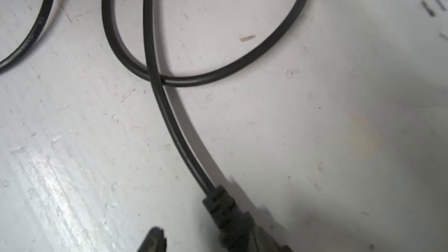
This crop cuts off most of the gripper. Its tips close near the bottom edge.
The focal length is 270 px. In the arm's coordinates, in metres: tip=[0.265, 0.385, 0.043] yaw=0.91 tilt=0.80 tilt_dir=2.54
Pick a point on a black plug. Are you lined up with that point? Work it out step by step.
Black plug: pixel (226, 218)
Spot straight below the gripper: (212, 229)
Error right in the picture ≈ 0.006 m
Error up in the picture ≈ 0.006 m
Picture right, in the arm's axes = (cos(yaw), sin(yaw)) = (cos(0.91), sin(0.91)) = (0.614, 0.790)
Picture up, in the arm's axes = (-sin(yaw), cos(yaw)) = (-0.790, 0.614)
Move = error right × picture right + error up × picture up = 0.006 × (0.614, 0.790) + 0.006 × (-0.790, 0.614) = (-0.001, 0.008) m
New position = tip + move = (0.265, 0.385) + (-0.001, 0.008) = (0.264, 0.393) m
Length of the move = √((-0.001)² + 0.008²) = 0.008 m
Lined up (within 0.02 m)? 0.008 < 0.02, so yes
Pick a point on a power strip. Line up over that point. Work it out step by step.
Power strip: pixel (431, 48)
Spot straight below the gripper: (212, 229)
Error right in the picture ≈ 0.090 m
Error up in the picture ≈ 0.069 m
Picture right, in the arm's axes = (cos(yaw), sin(yaw)) = (cos(0.91), sin(0.91)) = (0.614, 0.790)
Picture up, in the arm's axes = (-sin(yaw), cos(yaw)) = (-0.790, 0.614)
Move = error right × picture right + error up × picture up = 0.090 × (0.614, 0.790) + 0.069 × (-0.790, 0.614) = (0.001, 0.113) m
New position = tip + move = (0.265, 0.385) + (0.001, 0.113) = (0.266, 0.498) m
Length of the move = √(0.001² + 0.113²) = 0.113 m
Already lined up (within 0.02 m)? 0.113 ≥ 0.02, so no
